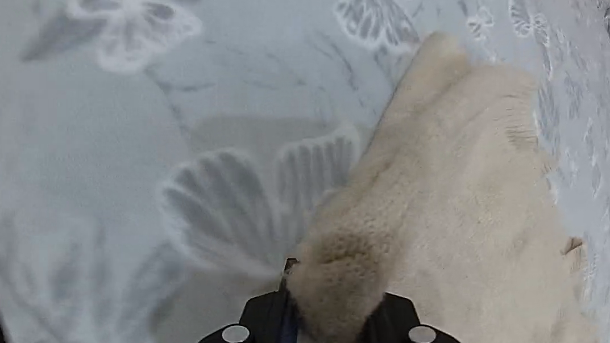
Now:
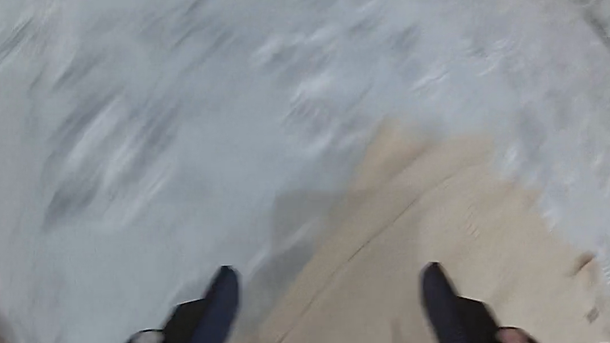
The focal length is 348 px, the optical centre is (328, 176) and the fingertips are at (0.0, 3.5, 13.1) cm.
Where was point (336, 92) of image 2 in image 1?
out of view
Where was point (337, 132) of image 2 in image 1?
[393, 36]
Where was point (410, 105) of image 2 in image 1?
[459, 35]
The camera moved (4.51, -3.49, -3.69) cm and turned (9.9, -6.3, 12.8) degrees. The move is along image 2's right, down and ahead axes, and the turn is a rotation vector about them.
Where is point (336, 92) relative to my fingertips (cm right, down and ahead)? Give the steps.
Match in image 1: out of view, so can't triangulate
Depth by eye ≈ 28.5 cm
Right of the camera ≈ 0.6 cm
Down from the camera ≈ -7.1 cm
From the fingertips = (right, down, depth) - fingertips = (0.6, -7.1, 28.5) - (0.0, 3.5, 13.1) = (0.6, -10.6, 15.4) cm
Would closing now pinch that exact spot? no
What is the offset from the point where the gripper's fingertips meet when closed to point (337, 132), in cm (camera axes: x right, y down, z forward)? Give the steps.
Match in image 1: (393, 36)
Lens distortion: small
Corrected for the turn = (393, 36) rotated by (-9.9, 6.3, -12.8) degrees = (403, 85)
Parallax in x = 403 - 337 = 66 px
Pixels from centre = 403 - 328 = 75 px
Depth = (focal length × move right - pixels from centre × move ahead) / parallax = (348 × 4.51 - 75 × (-3.69)) / 66 = (1569.48 - (-276.75)) / 66 = 1846.23 / 66 = 28.0 cm
Right of the camera = (x - centre x) × depth / focal length = (337 - 328) × 28.0 / 348 = 0.7 cm
Down from the camera = (y - centre y) × depth / focal length = (132 - 176) × 28.0 / 348 = -3.5 cm
From the fingertips = (right, down, depth) - fingertips = (0.7, -3.5, 28.0) - (0.0, 3.5, 13.1) = (0.7, -7.0, 14.9) cm
Would closing now pinch that exact spot? no
